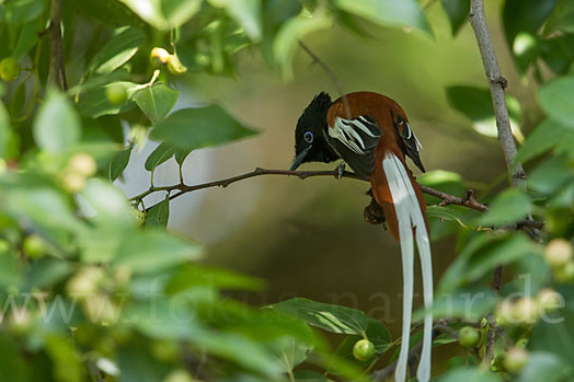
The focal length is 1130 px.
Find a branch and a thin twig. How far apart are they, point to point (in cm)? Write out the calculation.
Branch: at (307, 174), depth ≈ 92.3 cm
Thin twig: at (331, 77), depth ≈ 72.5 cm
Gap across the image ≈ 5.7 cm
Depth gap = 92.3 − 72.5 = 19.8 cm
Distance = √(gap across the image² + depth gap²) = √(5.7² + 19.8²) = 20.6 cm
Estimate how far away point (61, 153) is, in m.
0.620
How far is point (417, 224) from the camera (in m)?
0.932
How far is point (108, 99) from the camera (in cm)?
81.8
